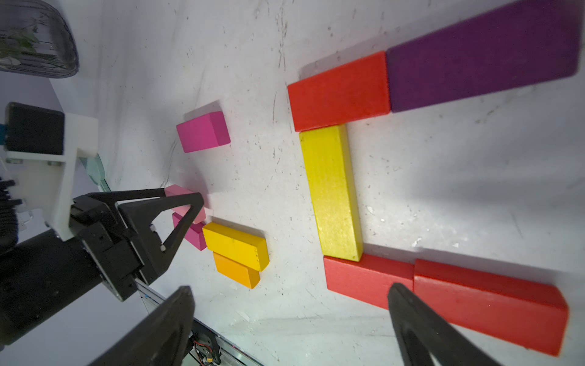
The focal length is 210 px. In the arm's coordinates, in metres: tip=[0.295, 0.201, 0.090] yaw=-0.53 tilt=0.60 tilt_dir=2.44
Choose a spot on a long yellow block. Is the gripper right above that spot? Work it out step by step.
Long yellow block: at (332, 193)
Where the gripper would land: (340, 228)
Gap right in the image ≈ -0.007 m
Gap up in the image ≈ 0.024 m
Image right, in the arm's axes = (cos(yaw), sin(yaw)) = (cos(-0.53), sin(-0.53)) = (0.863, -0.506)
Image up, in the arm's axes = (-sin(yaw), cos(yaw)) = (0.506, 0.863)
Move = gap right · image right + gap up · image up = -0.007 · (0.863, -0.506) + 0.024 · (0.506, 0.863) = (0.006, 0.024) m
New position = tip + move = (0.295, 0.201) + (0.006, 0.024) = (0.301, 0.225) m
Distance to move = √(0.006² + 0.024²) = 0.025 m
Lined up (within 0.02 m)? 0.025 ≥ 0.02, so no
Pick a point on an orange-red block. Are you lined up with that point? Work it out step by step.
Orange-red block: at (340, 91)
Where the gripper would land: (340, 228)
Gap right in the image ≈ -0.007 m
Gap up in the image ≈ 0.083 m
Image right, in the arm's axes = (cos(yaw), sin(yaw)) = (cos(-0.53), sin(-0.53)) = (0.863, -0.506)
Image up, in the arm's axes = (-sin(yaw), cos(yaw)) = (0.506, 0.863)
Move = gap right · image right + gap up · image up = -0.007 · (0.863, -0.506) + 0.083 · (0.506, 0.863) = (0.036, 0.075) m
New position = tip + move = (0.295, 0.201) + (0.036, 0.075) = (0.331, 0.276) m
Distance to move = √(0.036² + 0.075²) = 0.083 m
Lined up (within 0.02 m)? 0.083 ≥ 0.02, so no
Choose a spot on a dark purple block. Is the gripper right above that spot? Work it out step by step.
Dark purple block: at (480, 53)
Where the gripper would land: (340, 228)
Gap right in the image ≈ 0.050 m
Gap up in the image ≈ 0.097 m
Image right, in the arm's axes = (cos(yaw), sin(yaw)) = (cos(-0.53), sin(-0.53)) = (0.863, -0.506)
Image up, in the arm's axes = (-sin(yaw), cos(yaw)) = (0.506, 0.863)
Move = gap right · image right + gap up · image up = 0.050 · (0.863, -0.506) + 0.097 · (0.506, 0.863) = (0.092, 0.058) m
New position = tip + move = (0.295, 0.201) + (0.092, 0.058) = (0.387, 0.259) m
Distance to move = √(0.092² + 0.058²) = 0.109 m
Lined up (within 0.02 m)? 0.109 ≥ 0.02, so no
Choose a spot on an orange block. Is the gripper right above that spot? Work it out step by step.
Orange block: at (235, 269)
Where the gripper would land: (340, 228)
Gap right in the image ≈ -0.118 m
Gap up in the image ≈ -0.096 m
Image right, in the arm's axes = (cos(yaw), sin(yaw)) = (cos(-0.53), sin(-0.53)) = (0.863, -0.506)
Image up, in the arm's axes = (-sin(yaw), cos(yaw)) = (0.506, 0.863)
Move = gap right · image right + gap up · image up = -0.118 · (0.863, -0.506) + (-0.096) · (0.506, 0.863) = (-0.150, -0.023) m
New position = tip + move = (0.295, 0.201) + (-0.150, -0.023) = (0.145, 0.178) m
Distance to move = √((-0.150)² + (-0.023)²) = 0.152 m
Lined up (within 0.02 m)? 0.152 ≥ 0.02, so no
